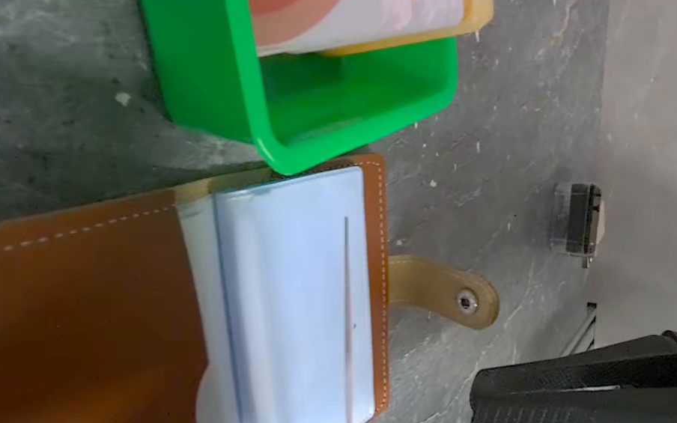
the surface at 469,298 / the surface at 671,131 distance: 53cm
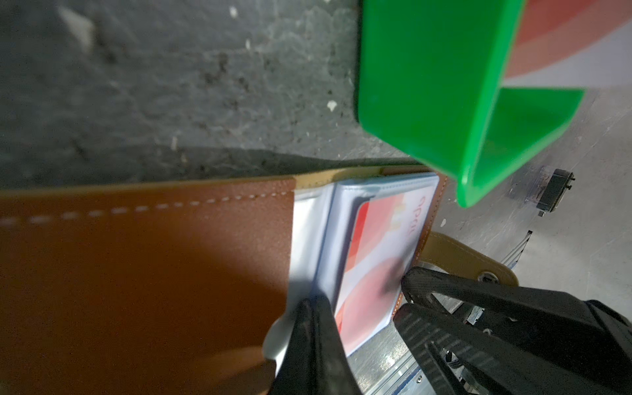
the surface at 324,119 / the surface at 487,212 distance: 24cm
